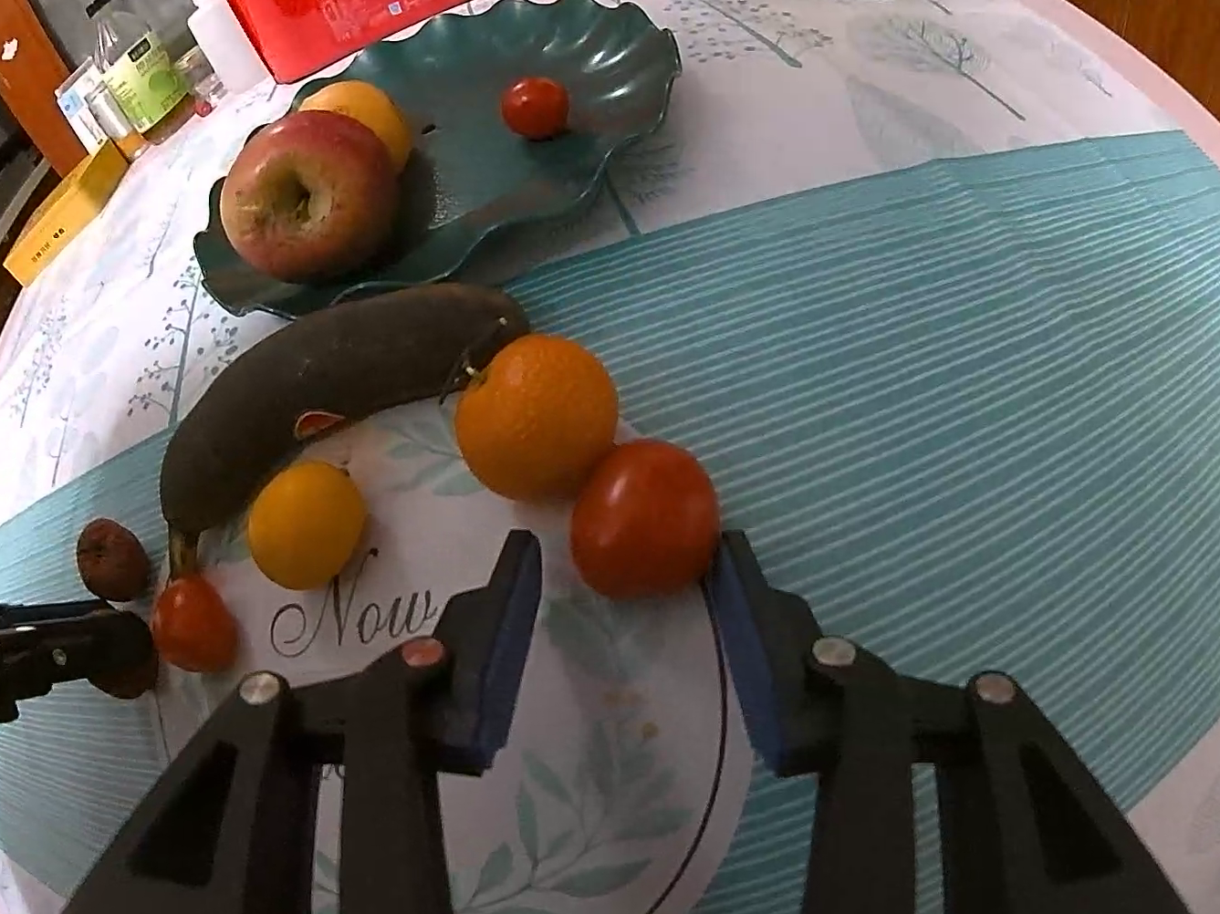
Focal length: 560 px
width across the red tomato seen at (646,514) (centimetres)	3.1
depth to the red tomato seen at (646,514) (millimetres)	110
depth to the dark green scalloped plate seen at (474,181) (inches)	8.1
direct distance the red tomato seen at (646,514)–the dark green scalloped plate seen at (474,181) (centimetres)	16.0
